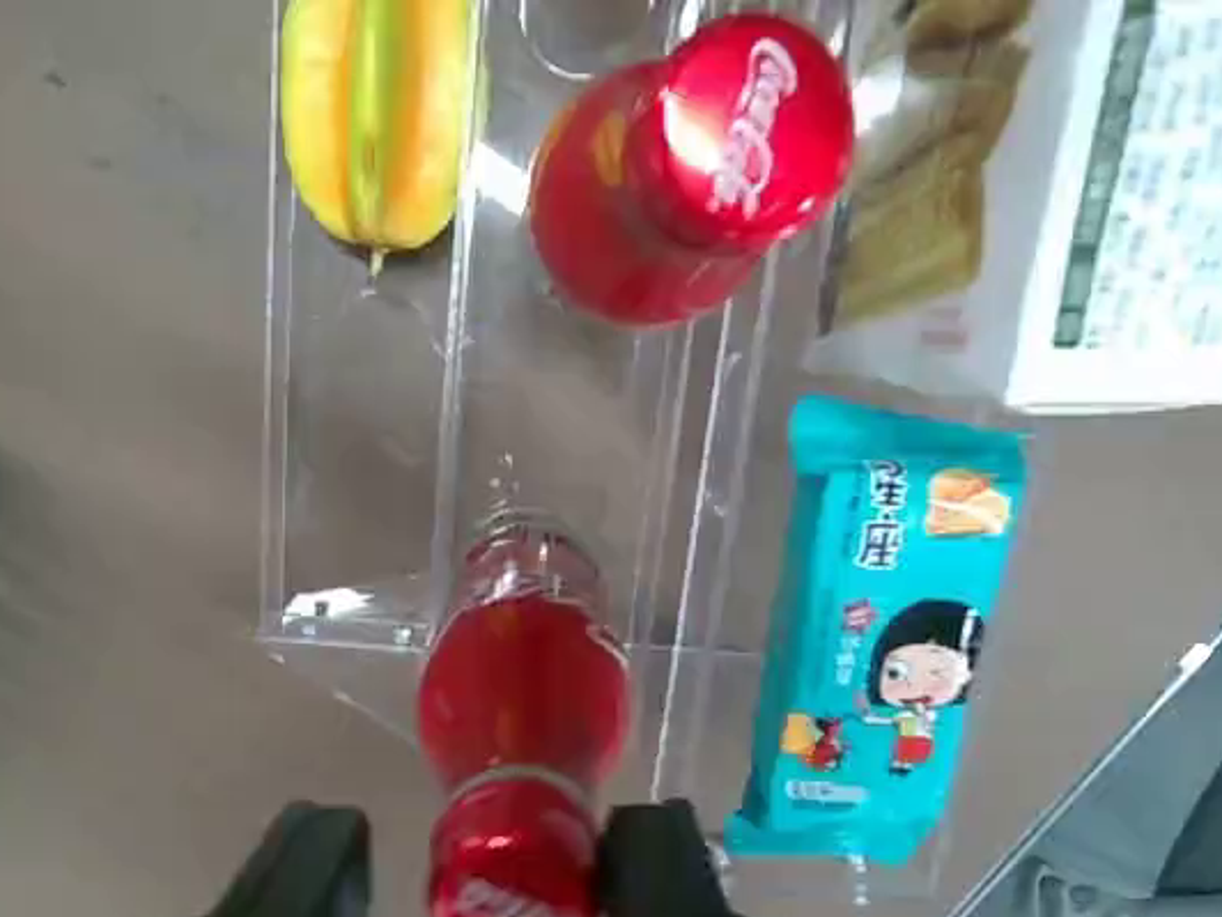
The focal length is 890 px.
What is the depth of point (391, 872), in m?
0.433
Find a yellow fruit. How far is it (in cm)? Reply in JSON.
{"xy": [373, 70], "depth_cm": 27.8}
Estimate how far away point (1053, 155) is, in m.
0.126
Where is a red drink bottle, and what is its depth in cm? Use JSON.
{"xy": [701, 155], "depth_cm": 11.1}
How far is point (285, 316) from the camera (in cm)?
36.2
